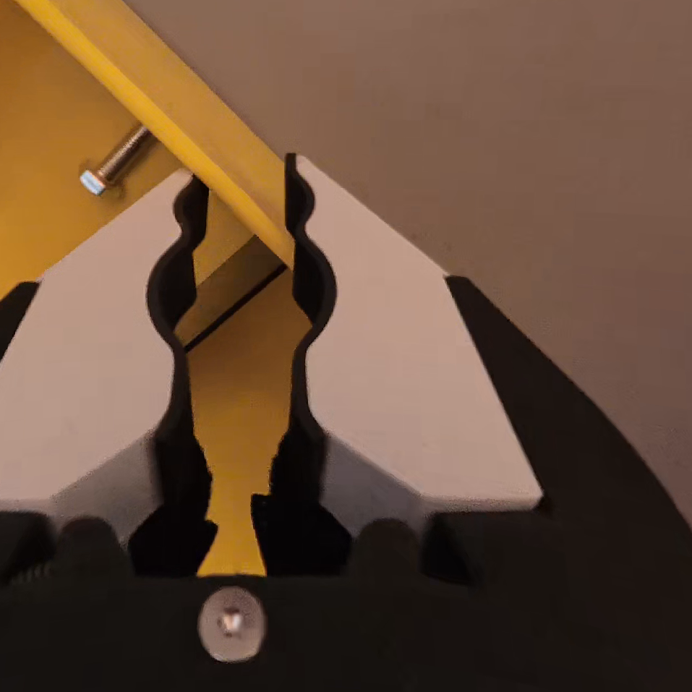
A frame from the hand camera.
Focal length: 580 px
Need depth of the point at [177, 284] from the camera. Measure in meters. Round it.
The depth is 0.10 meters.
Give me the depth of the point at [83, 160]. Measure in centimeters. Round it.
Roughly 21 centimeters.
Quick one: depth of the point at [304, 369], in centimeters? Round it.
8 centimeters.
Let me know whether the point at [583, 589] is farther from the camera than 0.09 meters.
no
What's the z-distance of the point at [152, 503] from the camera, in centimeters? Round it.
Looks like 8 centimeters.
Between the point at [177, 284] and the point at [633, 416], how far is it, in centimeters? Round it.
approx 22 centimeters
